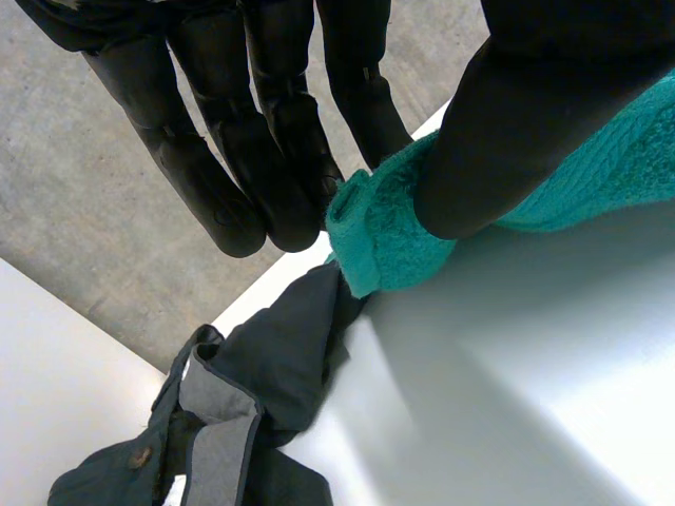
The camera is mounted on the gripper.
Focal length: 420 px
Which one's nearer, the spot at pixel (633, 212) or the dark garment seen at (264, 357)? The spot at pixel (633, 212).
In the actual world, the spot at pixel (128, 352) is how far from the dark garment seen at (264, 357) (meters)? 0.357 m.
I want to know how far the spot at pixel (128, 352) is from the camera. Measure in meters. 0.592 m.
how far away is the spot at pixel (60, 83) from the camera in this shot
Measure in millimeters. 489 mm.
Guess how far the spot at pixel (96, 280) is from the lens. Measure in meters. 0.568 m.
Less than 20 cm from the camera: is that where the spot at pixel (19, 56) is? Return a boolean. False
